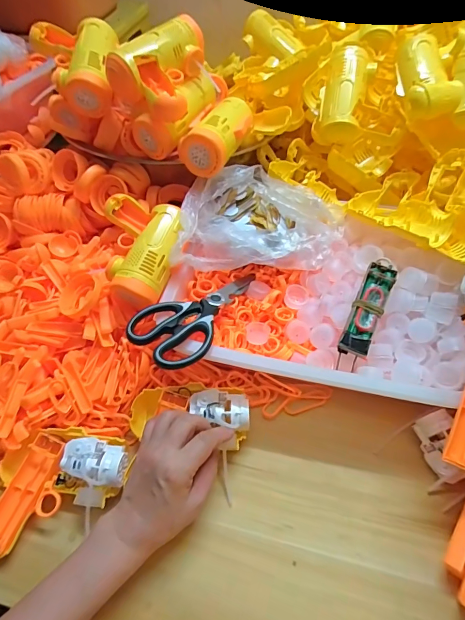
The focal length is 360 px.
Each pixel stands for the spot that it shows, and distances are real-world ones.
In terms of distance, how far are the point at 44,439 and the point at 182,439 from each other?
0.165 metres

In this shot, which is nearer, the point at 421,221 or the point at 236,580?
the point at 236,580

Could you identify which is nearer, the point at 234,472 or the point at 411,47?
the point at 234,472

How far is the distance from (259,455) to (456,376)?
0.225 meters

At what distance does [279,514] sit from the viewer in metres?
0.375

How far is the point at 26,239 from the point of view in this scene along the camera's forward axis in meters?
0.533

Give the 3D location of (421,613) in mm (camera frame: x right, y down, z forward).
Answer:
(168, 270, 323)

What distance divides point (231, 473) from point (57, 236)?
41.2cm

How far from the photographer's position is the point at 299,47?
607 millimetres

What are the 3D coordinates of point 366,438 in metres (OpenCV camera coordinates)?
(0.155, 0.148, 0.419)

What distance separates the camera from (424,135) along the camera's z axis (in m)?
0.484

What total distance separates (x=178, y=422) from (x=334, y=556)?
199 mm

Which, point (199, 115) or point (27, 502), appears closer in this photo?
point (27, 502)

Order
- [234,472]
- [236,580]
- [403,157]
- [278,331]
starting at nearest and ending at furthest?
[236,580], [234,472], [278,331], [403,157]

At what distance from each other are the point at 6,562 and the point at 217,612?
0.220 m

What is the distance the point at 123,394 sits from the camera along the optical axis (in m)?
0.432

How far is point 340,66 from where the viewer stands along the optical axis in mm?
528

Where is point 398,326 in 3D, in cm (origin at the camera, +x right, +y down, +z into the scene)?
(19.6, 2.0, 42.7)

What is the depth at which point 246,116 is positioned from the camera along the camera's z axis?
49.9cm

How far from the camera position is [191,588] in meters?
0.347

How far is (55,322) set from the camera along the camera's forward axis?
0.455 meters

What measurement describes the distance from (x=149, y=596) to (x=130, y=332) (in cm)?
25.2

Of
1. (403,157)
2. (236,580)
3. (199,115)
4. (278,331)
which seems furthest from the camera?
(403,157)
